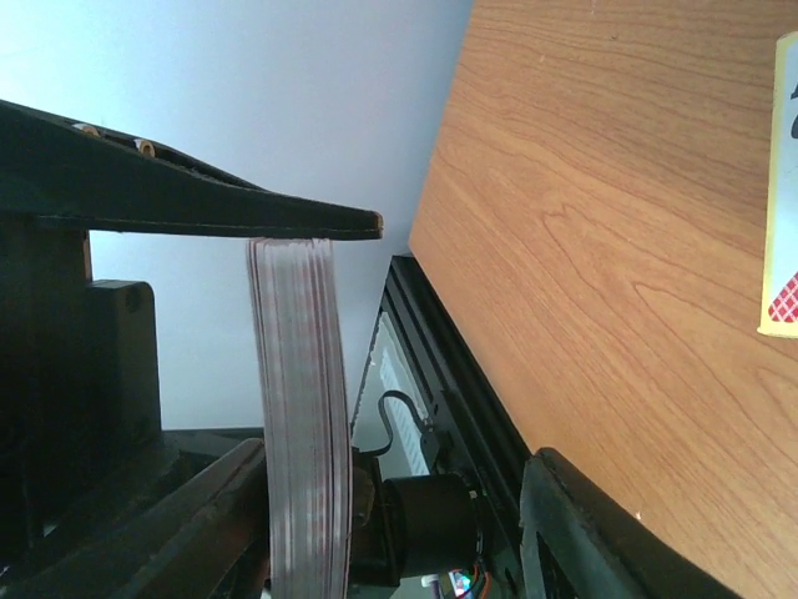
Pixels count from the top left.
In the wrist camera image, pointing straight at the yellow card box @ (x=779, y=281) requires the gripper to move up.
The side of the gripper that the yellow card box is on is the right.
